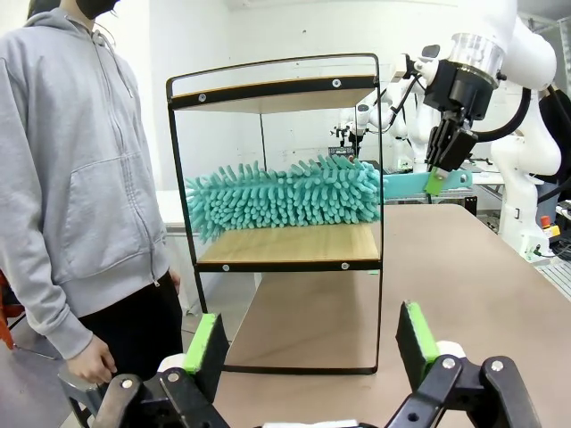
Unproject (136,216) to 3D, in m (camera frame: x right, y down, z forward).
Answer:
(-0.288, -0.006, 0.576)

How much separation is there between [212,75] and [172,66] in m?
2.006

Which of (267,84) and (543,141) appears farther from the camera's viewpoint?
(543,141)

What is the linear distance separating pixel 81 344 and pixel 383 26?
376.9 cm

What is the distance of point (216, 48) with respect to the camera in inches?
109.16

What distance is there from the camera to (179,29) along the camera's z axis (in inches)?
79.15

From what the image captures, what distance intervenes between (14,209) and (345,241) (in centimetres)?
46.4

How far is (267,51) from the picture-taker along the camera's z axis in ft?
10.640

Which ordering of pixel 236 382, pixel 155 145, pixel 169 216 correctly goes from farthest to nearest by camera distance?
pixel 155 145
pixel 169 216
pixel 236 382

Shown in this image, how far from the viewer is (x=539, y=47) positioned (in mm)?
347

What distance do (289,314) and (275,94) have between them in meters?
0.354

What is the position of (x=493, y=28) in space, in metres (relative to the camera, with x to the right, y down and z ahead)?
(0.277, -0.254, 0.312)

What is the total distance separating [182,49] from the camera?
6.837 ft

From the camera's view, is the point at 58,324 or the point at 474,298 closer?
the point at 58,324

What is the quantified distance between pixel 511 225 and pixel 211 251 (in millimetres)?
933

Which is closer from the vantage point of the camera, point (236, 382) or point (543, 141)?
point (236, 382)

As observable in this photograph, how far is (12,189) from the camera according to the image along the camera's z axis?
349 mm

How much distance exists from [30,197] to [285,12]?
3545 mm

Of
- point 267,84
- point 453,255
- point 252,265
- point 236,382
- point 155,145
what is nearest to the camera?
point 267,84

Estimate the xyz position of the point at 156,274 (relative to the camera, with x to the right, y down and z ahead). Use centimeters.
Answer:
(-26.9, 11.5, 63.0)

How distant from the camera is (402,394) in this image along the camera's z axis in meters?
0.322

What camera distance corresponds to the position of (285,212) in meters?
0.428

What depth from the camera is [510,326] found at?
15.58 inches
